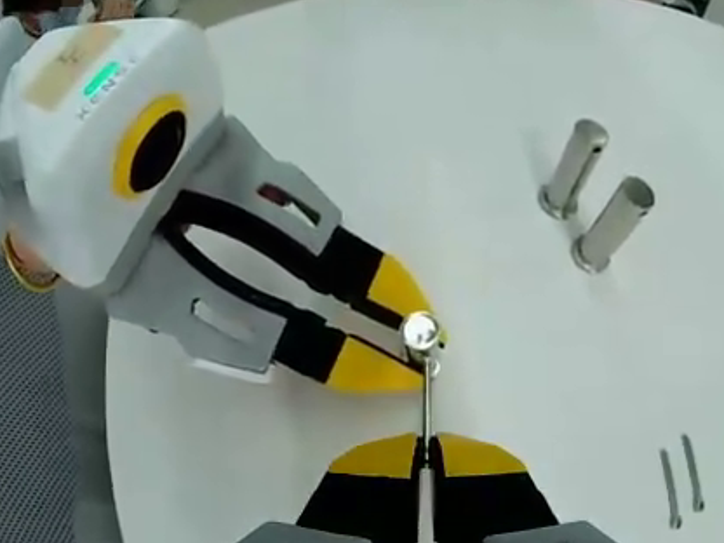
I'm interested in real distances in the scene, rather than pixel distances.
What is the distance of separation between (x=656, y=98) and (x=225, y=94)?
41.5 cm

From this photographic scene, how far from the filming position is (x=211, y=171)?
122 mm

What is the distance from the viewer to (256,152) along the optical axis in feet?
0.425

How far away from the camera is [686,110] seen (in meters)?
0.234

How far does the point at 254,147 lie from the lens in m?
0.129

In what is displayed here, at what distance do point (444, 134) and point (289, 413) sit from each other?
202 mm

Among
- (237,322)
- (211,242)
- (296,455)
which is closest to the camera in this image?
(237,322)

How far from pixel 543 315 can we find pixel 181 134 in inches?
7.10

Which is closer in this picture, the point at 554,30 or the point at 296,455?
the point at 296,455

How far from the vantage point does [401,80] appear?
274 mm

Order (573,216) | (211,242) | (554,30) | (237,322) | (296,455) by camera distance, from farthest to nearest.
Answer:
(554,30), (211,242), (573,216), (296,455), (237,322)

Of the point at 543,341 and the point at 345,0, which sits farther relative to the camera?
the point at 345,0

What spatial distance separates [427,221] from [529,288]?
0.070 metres

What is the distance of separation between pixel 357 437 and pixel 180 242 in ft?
0.387

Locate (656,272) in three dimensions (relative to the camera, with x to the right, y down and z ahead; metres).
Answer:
(0.181, 0.000, 0.175)

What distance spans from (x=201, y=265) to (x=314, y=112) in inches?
7.59

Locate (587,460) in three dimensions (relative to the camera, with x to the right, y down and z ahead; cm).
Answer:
(10.9, 9.5, 14.0)

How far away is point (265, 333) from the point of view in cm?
12.3

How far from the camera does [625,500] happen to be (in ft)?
0.411

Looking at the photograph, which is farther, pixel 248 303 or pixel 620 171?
pixel 620 171

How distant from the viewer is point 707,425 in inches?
5.05

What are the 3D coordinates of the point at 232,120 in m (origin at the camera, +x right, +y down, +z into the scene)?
(-0.050, -0.055, 0.124)

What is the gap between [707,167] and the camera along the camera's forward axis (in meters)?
0.202
